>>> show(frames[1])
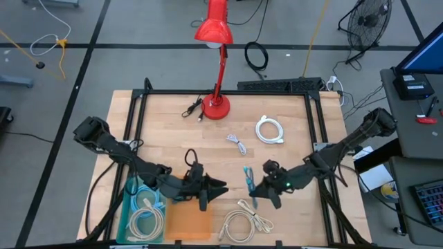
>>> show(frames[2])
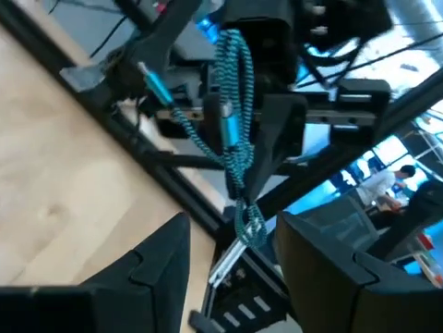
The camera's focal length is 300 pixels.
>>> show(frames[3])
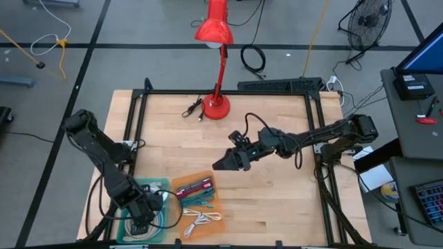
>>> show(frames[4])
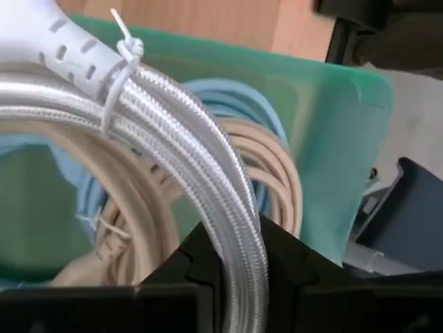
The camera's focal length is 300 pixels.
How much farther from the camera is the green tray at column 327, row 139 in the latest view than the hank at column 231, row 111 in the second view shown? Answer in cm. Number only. 4.0
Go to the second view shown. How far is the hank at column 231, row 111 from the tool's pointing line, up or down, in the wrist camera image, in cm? up 3.0
